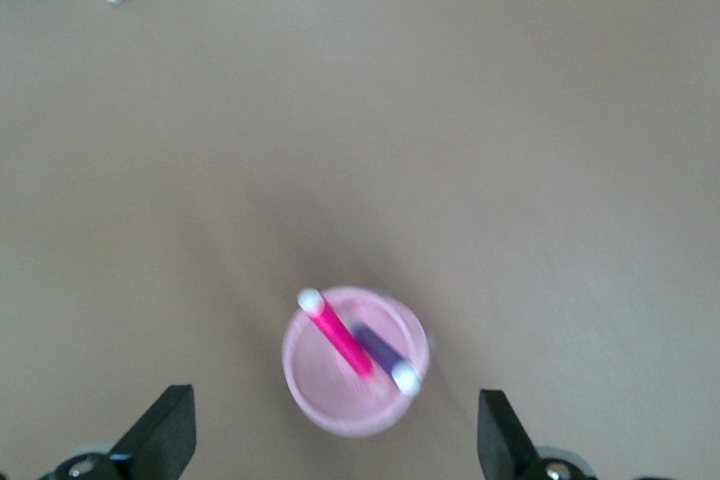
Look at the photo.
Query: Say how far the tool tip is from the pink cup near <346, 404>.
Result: About 182 millimetres.
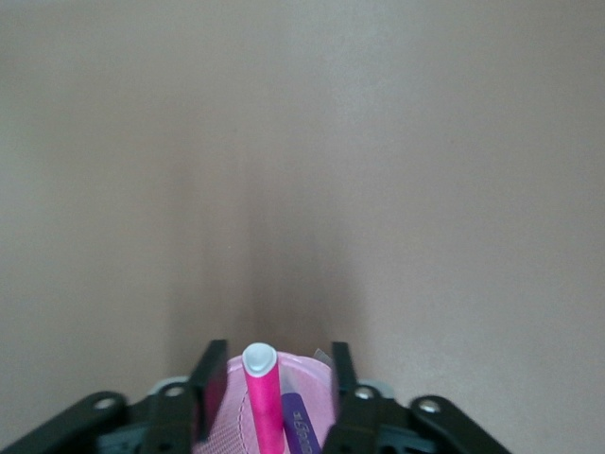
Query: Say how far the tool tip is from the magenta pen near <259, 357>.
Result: About 10 millimetres.
